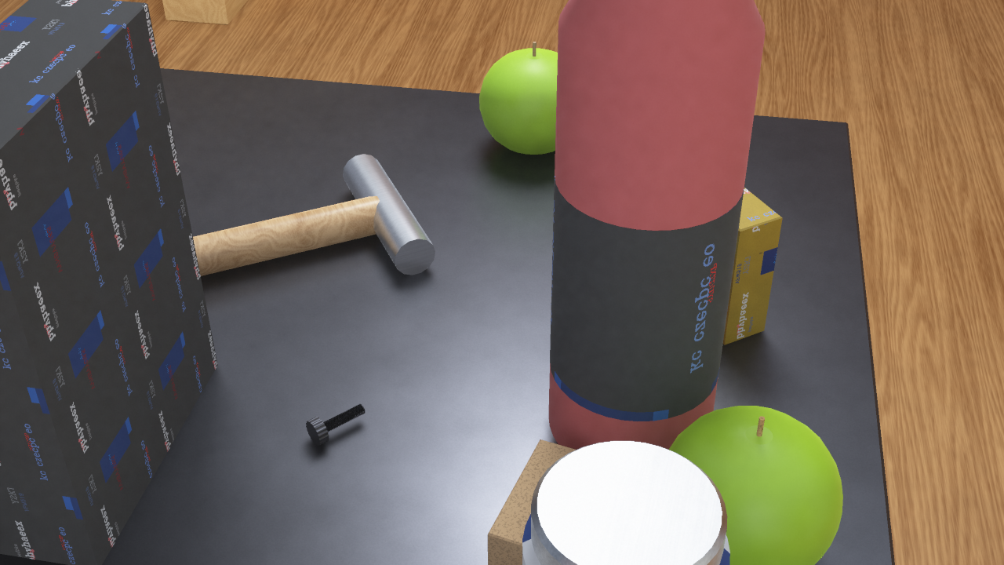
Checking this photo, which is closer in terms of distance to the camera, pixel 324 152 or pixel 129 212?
pixel 129 212

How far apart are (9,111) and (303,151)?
0.409 metres

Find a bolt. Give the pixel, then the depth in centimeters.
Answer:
(322,428), 63.8 centimeters

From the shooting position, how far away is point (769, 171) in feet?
2.825

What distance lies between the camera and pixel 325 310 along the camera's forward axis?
2.420 ft

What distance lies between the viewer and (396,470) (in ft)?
2.071

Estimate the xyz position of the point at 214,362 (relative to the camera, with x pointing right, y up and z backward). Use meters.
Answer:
(-0.164, -0.045, -0.691)

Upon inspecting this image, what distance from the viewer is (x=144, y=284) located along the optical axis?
59.2cm

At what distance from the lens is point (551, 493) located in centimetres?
41.3

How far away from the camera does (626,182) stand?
1.707ft

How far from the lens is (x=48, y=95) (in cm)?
49.1

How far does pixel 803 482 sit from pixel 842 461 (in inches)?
4.61

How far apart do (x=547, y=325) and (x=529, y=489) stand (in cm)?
15.6

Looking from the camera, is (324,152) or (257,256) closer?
(257,256)

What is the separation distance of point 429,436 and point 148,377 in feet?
0.488

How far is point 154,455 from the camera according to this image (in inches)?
24.66

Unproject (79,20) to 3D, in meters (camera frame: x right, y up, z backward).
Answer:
(-0.190, 0.118, -0.547)

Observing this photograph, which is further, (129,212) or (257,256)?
(257,256)
